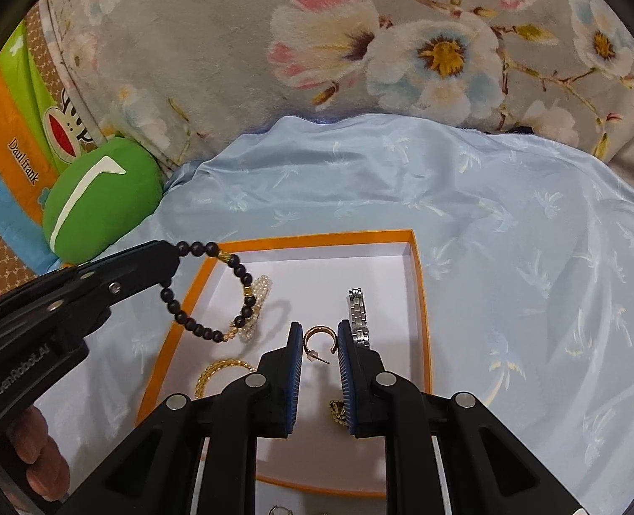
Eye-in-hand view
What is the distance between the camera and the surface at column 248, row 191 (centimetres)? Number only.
39.2

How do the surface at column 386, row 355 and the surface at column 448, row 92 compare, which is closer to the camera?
surface at column 386, row 355

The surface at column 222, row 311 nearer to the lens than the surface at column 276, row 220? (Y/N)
Y

